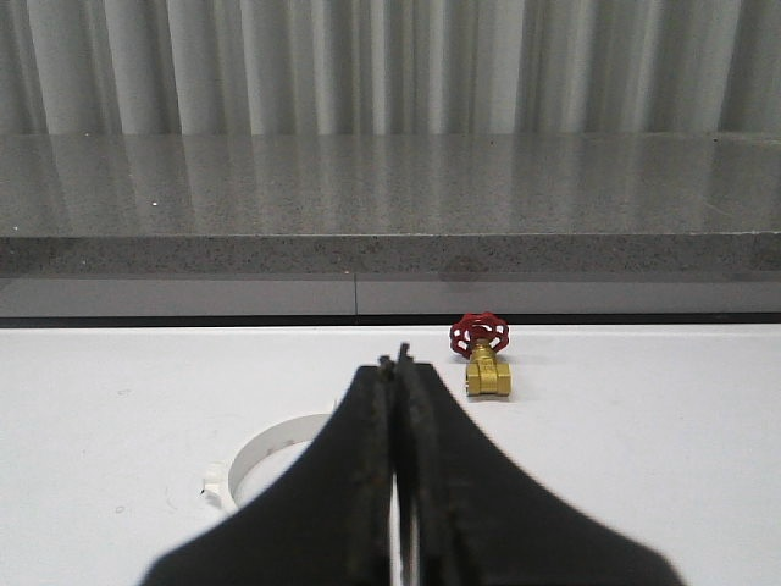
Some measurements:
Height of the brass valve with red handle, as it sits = 42 millimetres.
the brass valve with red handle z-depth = 523 millimetres.
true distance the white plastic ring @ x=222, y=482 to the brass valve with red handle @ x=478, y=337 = 242 millimetres.
